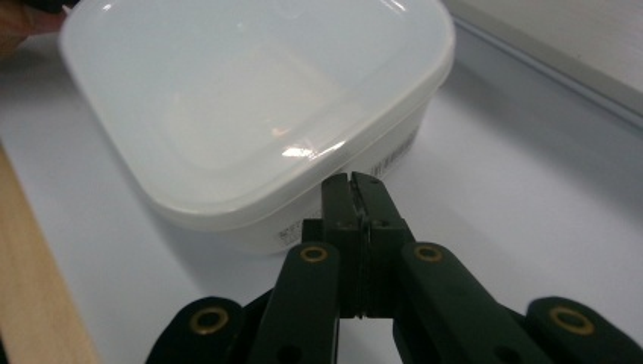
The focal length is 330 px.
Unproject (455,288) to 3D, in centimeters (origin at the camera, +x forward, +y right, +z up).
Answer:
(6.0, 2.5, -2.0)

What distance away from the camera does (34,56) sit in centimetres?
21.5

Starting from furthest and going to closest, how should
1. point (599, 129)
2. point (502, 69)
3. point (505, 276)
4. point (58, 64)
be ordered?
point (58, 64)
point (502, 69)
point (599, 129)
point (505, 276)

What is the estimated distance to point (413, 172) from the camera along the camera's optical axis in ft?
0.51

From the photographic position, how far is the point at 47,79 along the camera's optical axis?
0.21 meters

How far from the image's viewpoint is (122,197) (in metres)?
0.17

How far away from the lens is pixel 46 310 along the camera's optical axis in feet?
0.54

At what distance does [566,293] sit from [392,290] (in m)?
0.10

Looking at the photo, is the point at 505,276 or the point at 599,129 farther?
the point at 599,129

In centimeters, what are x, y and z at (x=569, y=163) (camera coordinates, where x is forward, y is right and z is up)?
(14.8, 11.3, 0.8)

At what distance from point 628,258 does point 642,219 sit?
19mm

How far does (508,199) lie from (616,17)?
109 mm

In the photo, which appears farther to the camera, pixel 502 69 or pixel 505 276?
pixel 502 69

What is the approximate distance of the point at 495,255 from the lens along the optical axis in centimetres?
13.6

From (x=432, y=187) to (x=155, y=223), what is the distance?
133mm

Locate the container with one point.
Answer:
(250, 97)

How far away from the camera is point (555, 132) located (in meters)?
0.15

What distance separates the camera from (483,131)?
0.16m
